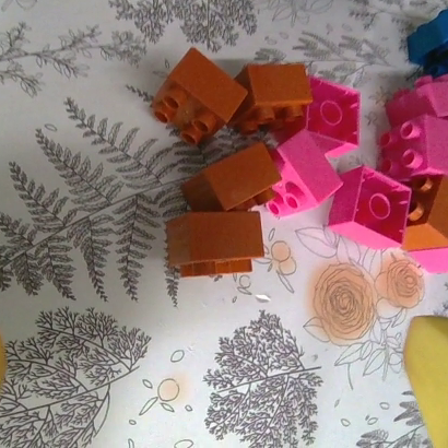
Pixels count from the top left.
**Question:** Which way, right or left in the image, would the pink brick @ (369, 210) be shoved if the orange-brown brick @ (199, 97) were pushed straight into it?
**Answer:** right

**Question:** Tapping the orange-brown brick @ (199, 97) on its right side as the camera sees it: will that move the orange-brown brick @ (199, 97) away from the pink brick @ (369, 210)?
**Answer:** yes

